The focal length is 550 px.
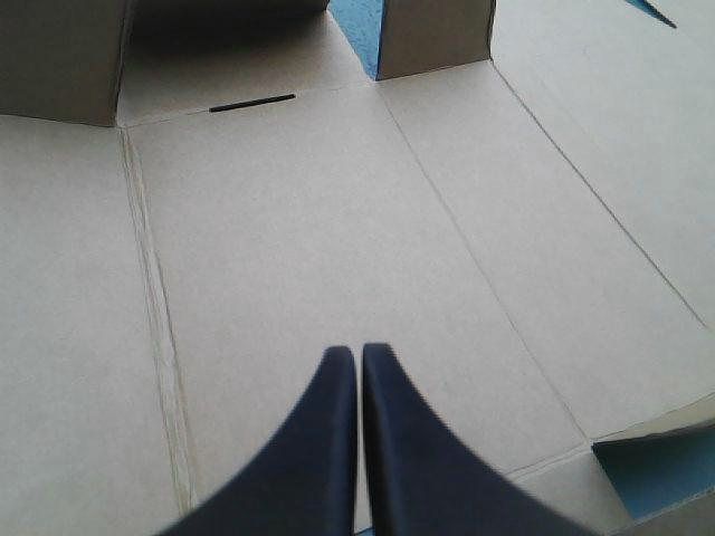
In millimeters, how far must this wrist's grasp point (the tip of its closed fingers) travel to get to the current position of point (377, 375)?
22

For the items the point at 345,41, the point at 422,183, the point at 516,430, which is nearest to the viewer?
the point at 516,430

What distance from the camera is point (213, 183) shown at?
1.129 feet

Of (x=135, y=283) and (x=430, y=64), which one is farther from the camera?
(x=430, y=64)

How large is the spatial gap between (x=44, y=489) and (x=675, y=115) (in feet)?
1.50

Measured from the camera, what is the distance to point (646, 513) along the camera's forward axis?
0.794 ft

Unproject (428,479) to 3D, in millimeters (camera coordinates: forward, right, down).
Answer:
(69, 9, 30)

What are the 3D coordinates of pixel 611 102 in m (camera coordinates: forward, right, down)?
(0.421, 0.195, -0.105)

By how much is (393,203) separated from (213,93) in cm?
16.0

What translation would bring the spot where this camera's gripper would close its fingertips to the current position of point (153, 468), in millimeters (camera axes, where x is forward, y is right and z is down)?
(121, -88, 67)

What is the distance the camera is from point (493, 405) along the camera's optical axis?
0.877 ft

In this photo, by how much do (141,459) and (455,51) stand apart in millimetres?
352

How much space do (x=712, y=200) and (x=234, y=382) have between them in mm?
321

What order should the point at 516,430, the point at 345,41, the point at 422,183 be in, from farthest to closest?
the point at 345,41, the point at 422,183, the point at 516,430

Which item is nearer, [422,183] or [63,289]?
[63,289]

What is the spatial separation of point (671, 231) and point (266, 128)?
0.878ft

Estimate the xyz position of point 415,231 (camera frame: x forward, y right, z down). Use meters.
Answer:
(0.331, 0.037, -0.005)

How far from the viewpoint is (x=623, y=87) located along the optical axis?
43.3cm

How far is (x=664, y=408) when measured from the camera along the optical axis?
0.27 m

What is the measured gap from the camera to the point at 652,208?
35.6cm

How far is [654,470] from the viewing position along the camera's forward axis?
0.832 ft

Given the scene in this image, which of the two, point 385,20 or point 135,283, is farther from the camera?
point 385,20

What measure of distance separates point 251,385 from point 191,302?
58 millimetres

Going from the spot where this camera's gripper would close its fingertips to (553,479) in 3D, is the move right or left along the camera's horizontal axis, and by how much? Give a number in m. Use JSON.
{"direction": "right", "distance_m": 0.088}

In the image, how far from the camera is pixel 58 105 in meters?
0.36

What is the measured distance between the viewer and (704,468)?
0.26m

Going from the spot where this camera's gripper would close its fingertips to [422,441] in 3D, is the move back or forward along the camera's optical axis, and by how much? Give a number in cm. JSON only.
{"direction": "back", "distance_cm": 4.1}
